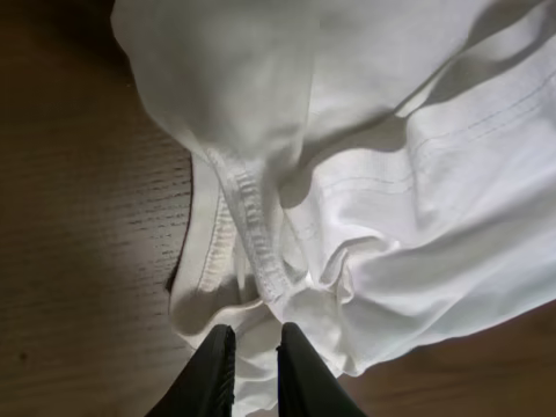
<question>Estimate, in the real 3D scene, the distance from pixel (363, 365) to pixel (176, 326). I need it in meters.</question>
<answer>0.10 meters</answer>
<question>Quick one: depth of pixel (363, 365)? I need it in meters.</question>
<answer>0.20 meters</answer>
<question>Determine whether pixel (176, 326) or pixel (8, 107) is closer to the camera.</question>
<answer>pixel (8, 107)</answer>
<question>How far off is pixel (290, 61) from whoever took this picture? I need it in meters.</question>
<answer>0.12 meters</answer>
<question>Kindly provide the distance between pixel (290, 61) and pixel (115, 297). I need it in meters.</question>
<answer>0.13 meters</answer>
